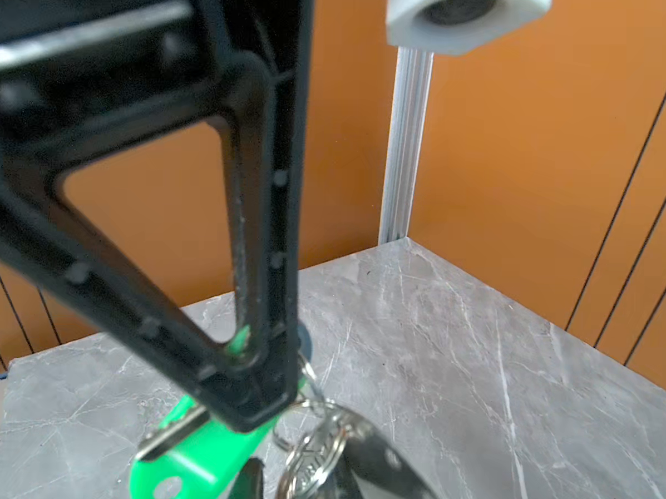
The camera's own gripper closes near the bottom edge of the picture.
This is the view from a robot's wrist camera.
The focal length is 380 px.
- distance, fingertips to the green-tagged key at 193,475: 2.5 cm
